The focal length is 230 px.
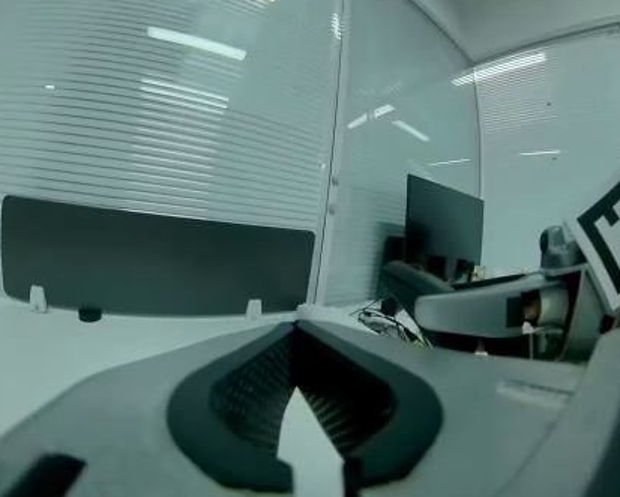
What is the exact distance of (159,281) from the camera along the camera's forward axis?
1.461 ft

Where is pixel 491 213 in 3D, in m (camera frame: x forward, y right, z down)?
(1.253, 1.166, -0.179)

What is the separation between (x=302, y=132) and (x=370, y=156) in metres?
0.28

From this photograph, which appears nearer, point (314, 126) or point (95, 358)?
point (95, 358)

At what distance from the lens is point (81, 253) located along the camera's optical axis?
0.34m

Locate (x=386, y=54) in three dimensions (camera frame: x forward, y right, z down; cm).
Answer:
(72.6, 34.8, -79.3)

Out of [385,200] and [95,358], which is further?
[385,200]

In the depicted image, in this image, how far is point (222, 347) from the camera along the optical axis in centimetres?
8.3

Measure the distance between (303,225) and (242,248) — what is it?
20.1 cm

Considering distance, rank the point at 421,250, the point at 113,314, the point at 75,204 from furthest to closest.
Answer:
1. the point at 421,250
2. the point at 113,314
3. the point at 75,204

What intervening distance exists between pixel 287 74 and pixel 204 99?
0.26 meters

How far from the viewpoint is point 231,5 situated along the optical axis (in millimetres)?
397

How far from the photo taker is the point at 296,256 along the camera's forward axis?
61.4cm

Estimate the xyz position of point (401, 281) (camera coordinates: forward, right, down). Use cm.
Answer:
(19.8, 8.1, 3.0)

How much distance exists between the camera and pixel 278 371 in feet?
0.32

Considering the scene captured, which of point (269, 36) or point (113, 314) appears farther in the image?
point (269, 36)

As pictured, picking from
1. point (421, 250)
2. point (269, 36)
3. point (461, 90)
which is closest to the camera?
point (269, 36)

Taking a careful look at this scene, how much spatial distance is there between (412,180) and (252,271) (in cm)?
54.3

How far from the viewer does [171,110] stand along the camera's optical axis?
40.5 centimetres

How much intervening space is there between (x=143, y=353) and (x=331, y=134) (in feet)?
2.41

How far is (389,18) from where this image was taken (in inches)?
27.87

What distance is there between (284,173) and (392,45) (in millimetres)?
823

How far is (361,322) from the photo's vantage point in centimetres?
61.9
